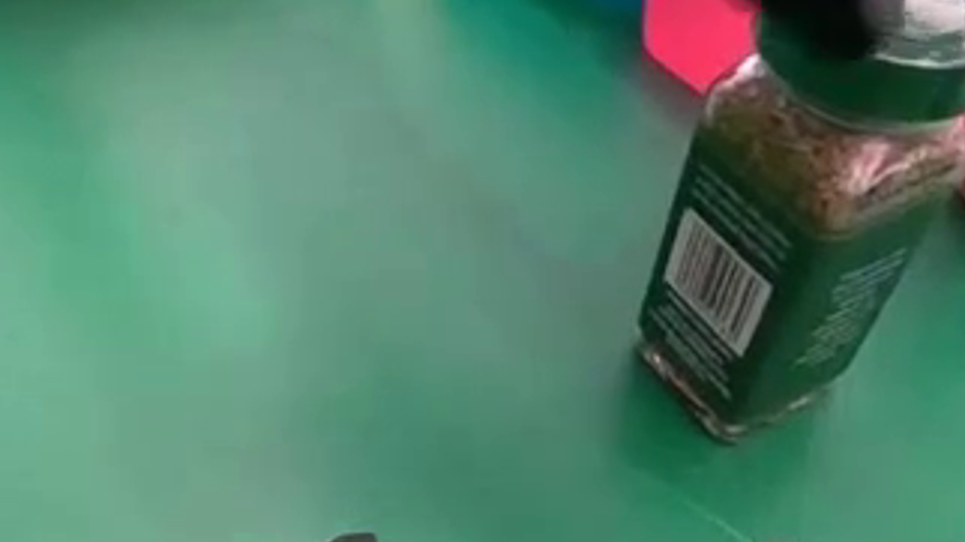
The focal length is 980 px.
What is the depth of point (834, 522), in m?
0.235
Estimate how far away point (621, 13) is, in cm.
36.6
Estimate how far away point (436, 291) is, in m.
0.272
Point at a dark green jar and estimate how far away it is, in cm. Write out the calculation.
Pixel: (828, 154)
Opposite edges: (705, 111), (917, 248)
Size in pixels = sqrt((917 - 705)^2 + (248 - 111)^2) = 252 px
Actual size ≈ 5.1 cm
Distance from the camera = focal length * actual size / size in pixels = 980 * 5.1 / 252 = 19.8 cm
